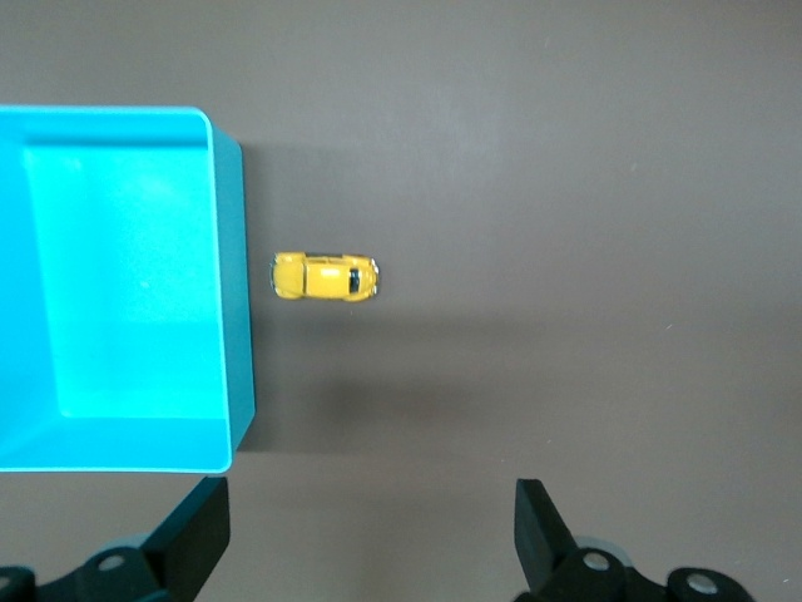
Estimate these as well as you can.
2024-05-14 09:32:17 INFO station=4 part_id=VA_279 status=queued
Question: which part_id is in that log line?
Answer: VA_279

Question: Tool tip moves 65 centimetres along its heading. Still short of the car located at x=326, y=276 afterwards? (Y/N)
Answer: N

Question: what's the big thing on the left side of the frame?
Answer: It's an open, empty blue plastic bin.

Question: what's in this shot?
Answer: A small yellow toy car sits on a plain grey surface beside an open blue bin, with black gripper fingers at the bottom edge.

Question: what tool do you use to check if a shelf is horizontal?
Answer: A spirit level

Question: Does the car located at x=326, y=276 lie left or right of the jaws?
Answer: left

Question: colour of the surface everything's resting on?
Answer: Grey

